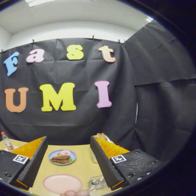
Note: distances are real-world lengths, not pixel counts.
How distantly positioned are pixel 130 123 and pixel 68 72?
930 millimetres

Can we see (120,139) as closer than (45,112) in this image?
No

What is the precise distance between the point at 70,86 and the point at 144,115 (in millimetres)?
845

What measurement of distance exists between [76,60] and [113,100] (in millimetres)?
587

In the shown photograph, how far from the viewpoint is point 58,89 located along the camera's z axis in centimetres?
72.9

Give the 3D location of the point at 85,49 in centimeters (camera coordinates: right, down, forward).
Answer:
(-9.5, -62.2, 83.0)

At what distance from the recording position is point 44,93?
2.246 feet

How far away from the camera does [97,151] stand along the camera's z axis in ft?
0.34

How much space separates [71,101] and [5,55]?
3.794ft

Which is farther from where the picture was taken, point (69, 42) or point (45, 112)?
point (69, 42)

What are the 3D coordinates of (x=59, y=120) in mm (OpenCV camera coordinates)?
(-340, 230, 712)

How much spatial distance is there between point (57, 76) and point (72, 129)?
588 millimetres

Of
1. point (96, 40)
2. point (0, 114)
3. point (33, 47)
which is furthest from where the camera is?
point (96, 40)

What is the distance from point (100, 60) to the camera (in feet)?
2.83

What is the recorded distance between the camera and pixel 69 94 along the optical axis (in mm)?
759

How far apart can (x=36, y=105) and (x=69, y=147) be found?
0.53 meters

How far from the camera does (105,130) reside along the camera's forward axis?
86.6 cm

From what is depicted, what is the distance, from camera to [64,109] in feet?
2.42

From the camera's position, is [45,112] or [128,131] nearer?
[45,112]

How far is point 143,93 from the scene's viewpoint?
0.86 m

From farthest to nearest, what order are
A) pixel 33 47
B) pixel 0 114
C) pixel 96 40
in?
pixel 96 40, pixel 33 47, pixel 0 114

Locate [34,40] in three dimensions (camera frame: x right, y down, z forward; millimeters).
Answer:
(-697, -867, 640)

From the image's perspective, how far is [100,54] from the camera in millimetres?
873
